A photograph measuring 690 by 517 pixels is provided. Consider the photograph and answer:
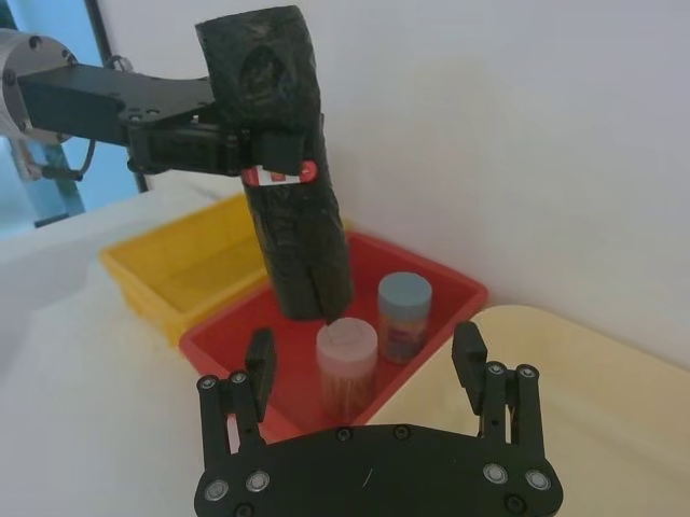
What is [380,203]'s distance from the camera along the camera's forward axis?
0.484 m

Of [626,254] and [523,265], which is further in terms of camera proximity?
[523,265]

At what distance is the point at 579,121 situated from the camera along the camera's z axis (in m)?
0.311

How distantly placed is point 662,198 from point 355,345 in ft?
0.805

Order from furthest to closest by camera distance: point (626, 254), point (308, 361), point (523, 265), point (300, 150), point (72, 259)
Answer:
1. point (72, 259)
2. point (308, 361)
3. point (523, 265)
4. point (626, 254)
5. point (300, 150)

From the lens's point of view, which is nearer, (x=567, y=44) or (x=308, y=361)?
(x=567, y=44)

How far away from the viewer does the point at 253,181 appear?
0.210 m

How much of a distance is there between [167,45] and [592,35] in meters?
0.601

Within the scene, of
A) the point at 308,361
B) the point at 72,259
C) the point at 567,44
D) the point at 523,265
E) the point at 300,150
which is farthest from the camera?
the point at 72,259

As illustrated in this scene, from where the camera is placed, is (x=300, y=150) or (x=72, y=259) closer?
(x=300, y=150)

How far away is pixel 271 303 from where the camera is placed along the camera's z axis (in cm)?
42.6

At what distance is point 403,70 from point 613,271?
0.832 ft

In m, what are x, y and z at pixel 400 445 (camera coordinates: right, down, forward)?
(0.014, 0.049, 0.111)

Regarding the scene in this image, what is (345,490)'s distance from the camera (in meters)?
0.099

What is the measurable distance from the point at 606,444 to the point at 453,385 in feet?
0.430

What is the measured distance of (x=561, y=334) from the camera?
1.200 ft

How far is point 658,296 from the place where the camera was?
0.324 m

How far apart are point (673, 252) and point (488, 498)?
0.299 m

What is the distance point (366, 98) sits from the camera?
1.431ft

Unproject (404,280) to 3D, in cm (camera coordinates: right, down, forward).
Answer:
(5.4, 2.1, 40.1)

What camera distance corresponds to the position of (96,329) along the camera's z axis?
46.3 cm

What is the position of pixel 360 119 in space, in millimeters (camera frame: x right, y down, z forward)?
(14, -149, 453)

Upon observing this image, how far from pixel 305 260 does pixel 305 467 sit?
134 mm
